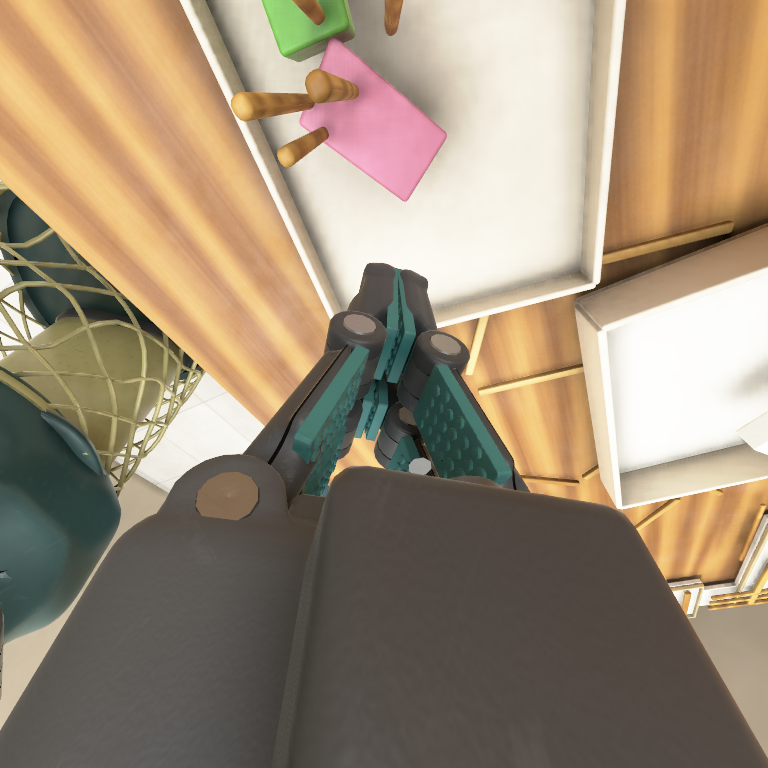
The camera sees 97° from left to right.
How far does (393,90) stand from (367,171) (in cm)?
3.2

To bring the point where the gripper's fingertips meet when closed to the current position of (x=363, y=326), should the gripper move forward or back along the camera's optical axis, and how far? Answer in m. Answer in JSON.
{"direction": "back", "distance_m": 0.045}

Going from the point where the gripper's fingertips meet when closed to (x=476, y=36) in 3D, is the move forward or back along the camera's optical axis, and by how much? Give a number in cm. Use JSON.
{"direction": "forward", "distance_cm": 3.3}

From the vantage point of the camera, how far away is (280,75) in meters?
0.179

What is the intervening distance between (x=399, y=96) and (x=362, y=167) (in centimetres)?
3.1

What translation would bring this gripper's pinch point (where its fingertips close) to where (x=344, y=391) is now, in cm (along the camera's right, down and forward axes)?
(-0.7, 1.8, -6.3)

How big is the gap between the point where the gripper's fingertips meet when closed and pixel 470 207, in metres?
0.139

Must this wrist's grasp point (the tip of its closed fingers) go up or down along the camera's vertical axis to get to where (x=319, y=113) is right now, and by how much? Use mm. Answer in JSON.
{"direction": "up", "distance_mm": 103}

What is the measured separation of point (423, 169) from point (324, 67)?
0.056m

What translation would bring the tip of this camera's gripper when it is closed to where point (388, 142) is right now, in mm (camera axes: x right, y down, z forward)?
(3, -95, 21)

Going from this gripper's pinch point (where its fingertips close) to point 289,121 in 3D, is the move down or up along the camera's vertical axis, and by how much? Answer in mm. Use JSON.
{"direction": "up", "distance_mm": 132}

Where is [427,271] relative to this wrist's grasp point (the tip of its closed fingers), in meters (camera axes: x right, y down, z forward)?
(0.033, -0.065, 0.110)

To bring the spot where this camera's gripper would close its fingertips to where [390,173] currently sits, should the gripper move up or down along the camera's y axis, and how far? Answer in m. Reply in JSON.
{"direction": "up", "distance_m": 0.085}

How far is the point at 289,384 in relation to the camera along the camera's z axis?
1.089 feet

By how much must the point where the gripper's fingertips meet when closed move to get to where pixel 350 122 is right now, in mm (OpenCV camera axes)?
(-14, -101, 17)

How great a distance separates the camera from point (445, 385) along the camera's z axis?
8.4 cm

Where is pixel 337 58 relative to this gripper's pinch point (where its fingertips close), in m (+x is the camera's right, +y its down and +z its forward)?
(-0.018, -0.116, 0.003)

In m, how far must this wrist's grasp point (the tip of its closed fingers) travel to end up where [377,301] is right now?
0.032

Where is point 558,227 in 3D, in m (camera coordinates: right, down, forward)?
(0.115, -0.104, 0.224)

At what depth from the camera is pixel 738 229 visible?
0.239 metres
